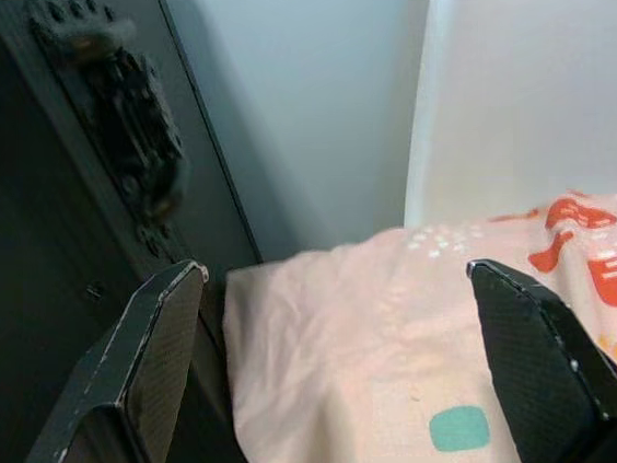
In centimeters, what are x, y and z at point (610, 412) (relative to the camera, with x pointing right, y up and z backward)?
(4.3, -2.6, -6.3)

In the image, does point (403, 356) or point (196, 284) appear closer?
point (196, 284)

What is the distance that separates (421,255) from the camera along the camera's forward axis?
0.305 metres

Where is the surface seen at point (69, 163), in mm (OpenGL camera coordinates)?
(-91, 26, -169)

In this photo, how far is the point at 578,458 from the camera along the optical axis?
69 millimetres

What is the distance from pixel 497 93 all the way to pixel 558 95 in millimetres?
50

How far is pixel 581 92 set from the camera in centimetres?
36.6

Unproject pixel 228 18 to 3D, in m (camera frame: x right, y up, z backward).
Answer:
(-0.092, 0.243, -0.503)

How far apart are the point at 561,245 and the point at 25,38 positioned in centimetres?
29.1

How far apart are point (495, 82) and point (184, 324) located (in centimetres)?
36.0

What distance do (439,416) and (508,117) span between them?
0.273 m

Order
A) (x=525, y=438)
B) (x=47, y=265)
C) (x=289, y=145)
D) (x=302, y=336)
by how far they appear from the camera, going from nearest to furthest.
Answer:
(x=525, y=438), (x=47, y=265), (x=302, y=336), (x=289, y=145)

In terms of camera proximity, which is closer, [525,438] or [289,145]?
[525,438]

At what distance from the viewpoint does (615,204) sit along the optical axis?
29.6 cm

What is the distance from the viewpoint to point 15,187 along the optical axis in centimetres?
16.5

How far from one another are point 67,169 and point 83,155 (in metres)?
0.011

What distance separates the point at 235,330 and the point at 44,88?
19.4 cm

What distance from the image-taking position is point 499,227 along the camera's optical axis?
310 mm

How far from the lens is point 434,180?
39.6cm

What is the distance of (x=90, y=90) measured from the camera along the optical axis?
0.193 m

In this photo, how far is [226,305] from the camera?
12.80 inches

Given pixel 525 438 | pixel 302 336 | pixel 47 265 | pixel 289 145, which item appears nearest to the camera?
pixel 525 438

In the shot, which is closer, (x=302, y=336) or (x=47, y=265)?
(x=47, y=265)
